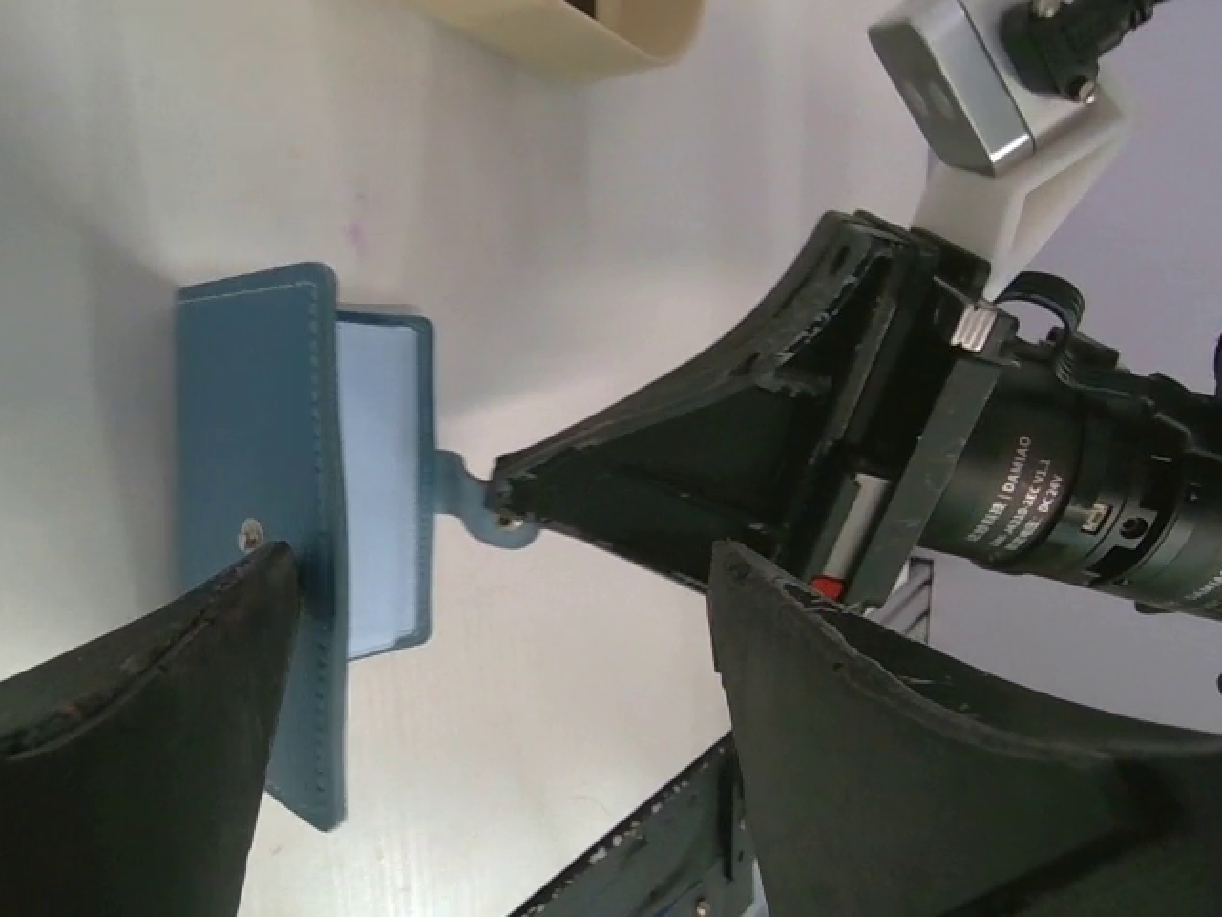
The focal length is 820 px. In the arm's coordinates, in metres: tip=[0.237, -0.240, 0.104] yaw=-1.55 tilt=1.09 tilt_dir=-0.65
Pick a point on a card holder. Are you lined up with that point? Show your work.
Card holder: pixel (317, 469)
Where the gripper would land if it went straight down: (215, 505)
Gap right in the picture ~ -0.023 m, ignoring height (the point only appears right of the landing spot because of the viewpoint)
Gap up in the picture ~ 0.017 m
Picture right, in the arm's axes = (cos(yaw), sin(yaw)) = (cos(-1.55), sin(-1.55)) = (0.021, -1.000)
Picture up, in the arm's axes = (-sin(yaw), cos(yaw)) = (1.000, 0.021)
Move = gap right * picture right + gap up * picture up = -0.023 * (0.021, -1.000) + 0.017 * (1.000, 0.021) = (0.017, 0.023) m
New position = tip + move = (0.237, -0.240) + (0.017, 0.023) = (0.254, -0.217) m
Length of the move = sqrt(0.017**2 + 0.023**2) = 0.029 m
Lined up (within 0.02 m)? 0.029 >= 0.02, so no
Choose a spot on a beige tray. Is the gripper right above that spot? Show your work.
Beige tray: pixel (615, 37)
Where the gripper would land if it went straight down: (215, 505)
Gap right in the picture ~ 0.112 m
Gap up in the picture ~ 0.136 m
Picture right, in the arm's axes = (cos(yaw), sin(yaw)) = (cos(-1.55), sin(-1.55)) = (0.021, -1.000)
Picture up, in the arm's axes = (-sin(yaw), cos(yaw)) = (1.000, 0.021)
Move = gap right * picture right + gap up * picture up = 0.112 * (0.021, -1.000) + 0.136 * (1.000, 0.021) = (0.138, -0.109) m
New position = tip + move = (0.237, -0.240) + (0.138, -0.109) = (0.375, -0.349) m
Length of the move = sqrt(0.138**2 + (-0.109)**2) = 0.176 m
Lined up (within 0.02 m)? 0.176 >= 0.02, so no
